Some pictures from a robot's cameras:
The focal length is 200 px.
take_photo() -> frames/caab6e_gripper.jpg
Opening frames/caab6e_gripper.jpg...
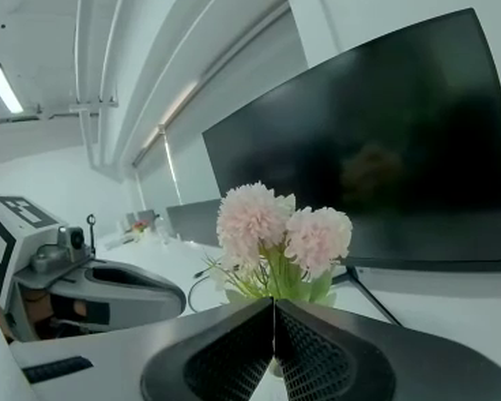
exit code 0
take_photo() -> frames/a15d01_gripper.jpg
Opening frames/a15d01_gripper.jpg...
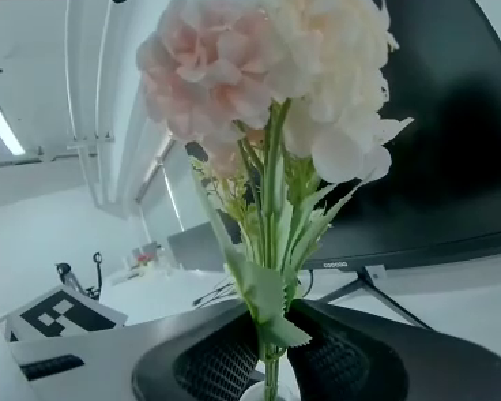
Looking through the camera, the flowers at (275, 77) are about 6.5 centimetres away.
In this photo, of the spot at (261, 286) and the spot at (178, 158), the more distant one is the spot at (178, 158).
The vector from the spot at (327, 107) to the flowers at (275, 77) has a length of 2.2 centimetres.
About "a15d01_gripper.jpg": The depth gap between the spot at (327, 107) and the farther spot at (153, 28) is 76.9 centimetres.
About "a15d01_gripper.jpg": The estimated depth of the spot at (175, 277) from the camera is 115.6 centimetres.
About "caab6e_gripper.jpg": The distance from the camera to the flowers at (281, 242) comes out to 14.8 centimetres.
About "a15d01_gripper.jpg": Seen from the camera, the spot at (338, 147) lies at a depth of 7.6 centimetres.
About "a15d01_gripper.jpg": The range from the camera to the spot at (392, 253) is 24.6 centimetres.
